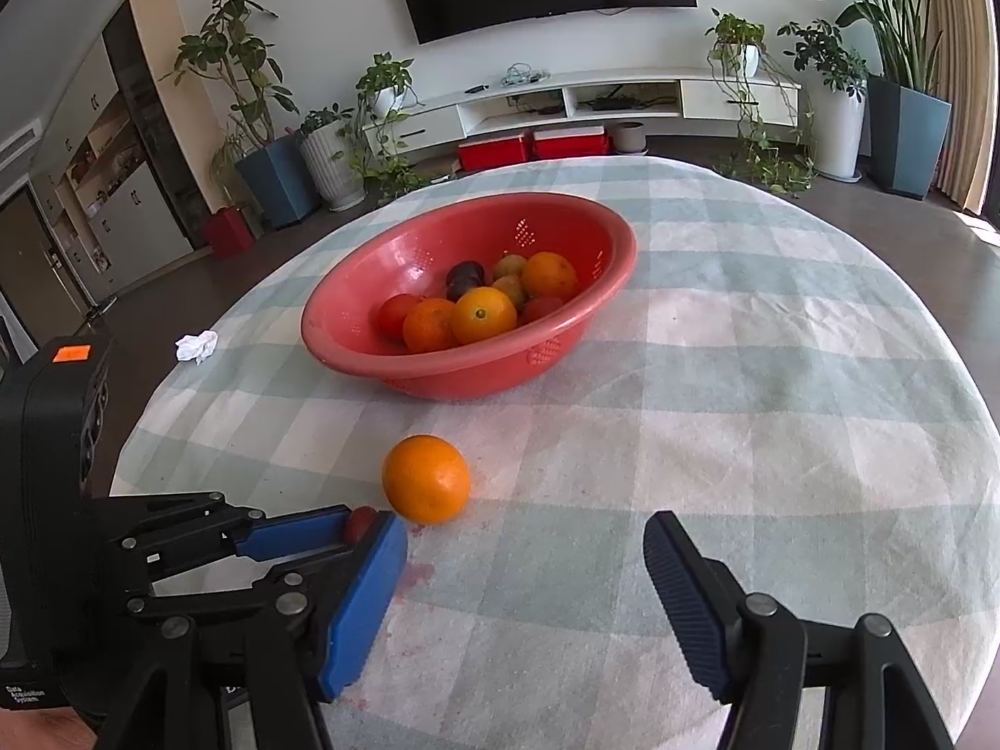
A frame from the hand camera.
Before I pick it up, is the large orange near (x=423, y=469) wider than 80 mm? (yes/no)

no

Camera-to-green-white checked cloth range in millimeters?

Maybe 198 mm.

Do you think the red colander bowl or the large orange near (x=423, y=469) is closer to the camera?

Pretty sure it's the large orange.

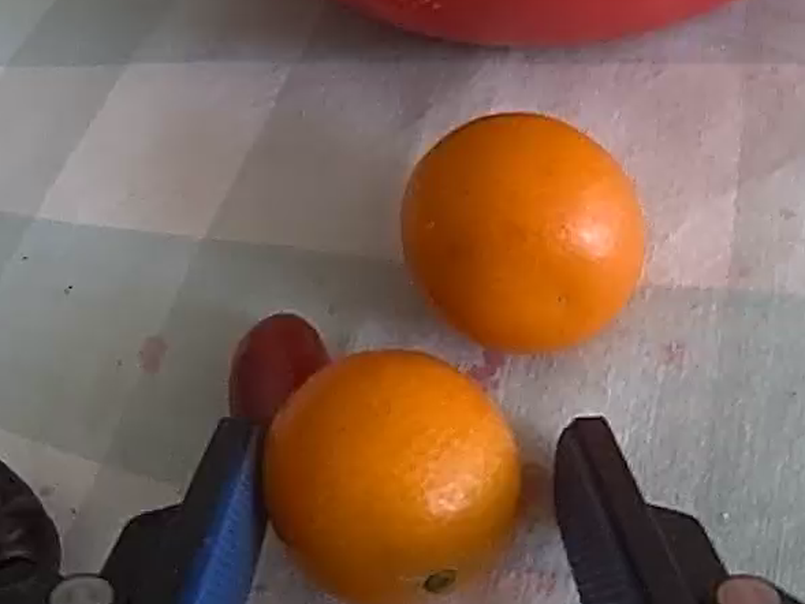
Camera-to-large orange near (x=391, y=461) range in millimeters?

Maybe 104 mm.

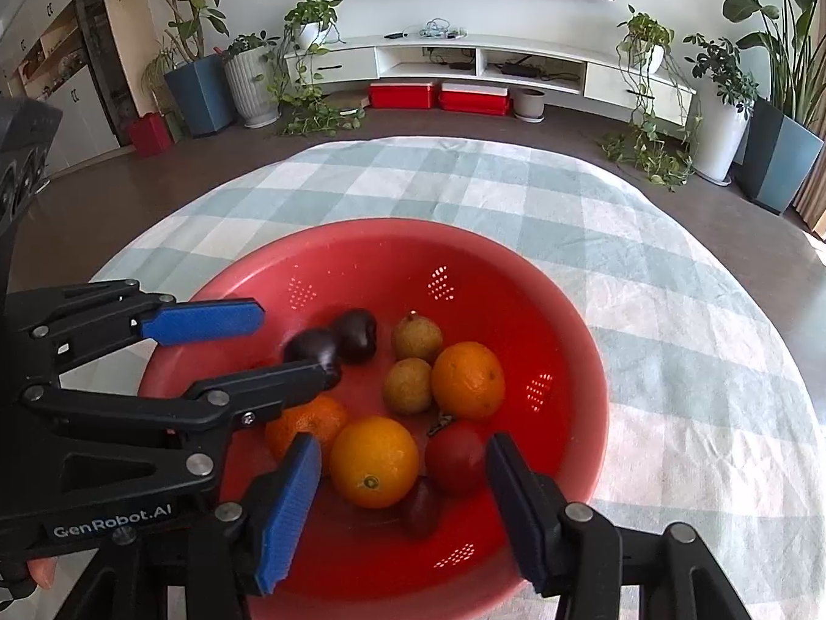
Camera-to-green-white checked cloth range in millimeters?

Maybe 152 mm.

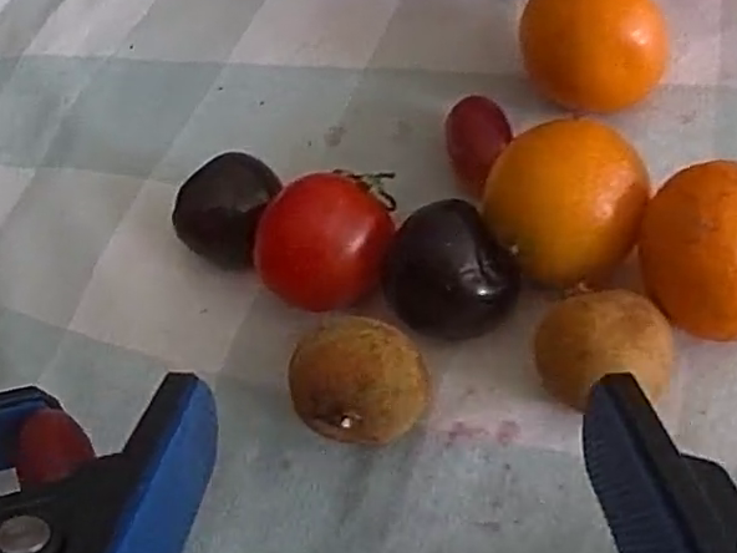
Camera-to-orange near (x=726, y=248) range in millimeters?

Maybe 136 mm.

